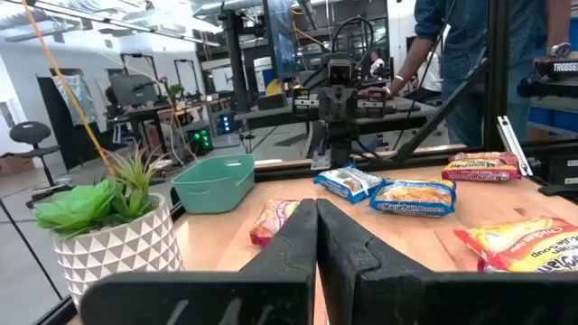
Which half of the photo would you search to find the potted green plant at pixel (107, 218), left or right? left
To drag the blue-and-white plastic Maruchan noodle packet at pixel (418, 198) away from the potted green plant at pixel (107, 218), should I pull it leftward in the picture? no
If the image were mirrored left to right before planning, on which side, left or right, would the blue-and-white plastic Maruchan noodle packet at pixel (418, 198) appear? left
